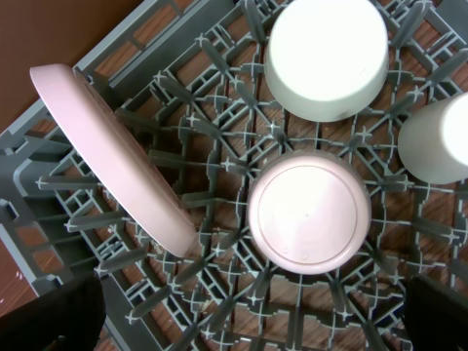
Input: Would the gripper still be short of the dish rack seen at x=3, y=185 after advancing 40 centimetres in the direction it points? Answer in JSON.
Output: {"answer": false}
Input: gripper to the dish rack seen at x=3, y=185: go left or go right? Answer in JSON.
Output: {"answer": "left"}
